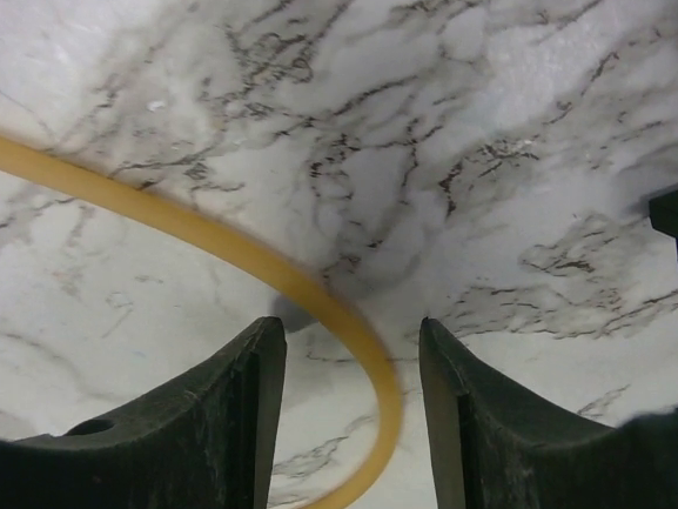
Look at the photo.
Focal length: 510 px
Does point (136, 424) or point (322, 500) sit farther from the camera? point (322, 500)
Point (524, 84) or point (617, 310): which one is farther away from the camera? point (617, 310)
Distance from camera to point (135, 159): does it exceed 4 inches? yes
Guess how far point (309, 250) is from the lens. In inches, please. 5.5 inches
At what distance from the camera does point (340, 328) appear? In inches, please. 6.0 inches
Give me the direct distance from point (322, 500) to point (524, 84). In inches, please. 6.7 inches
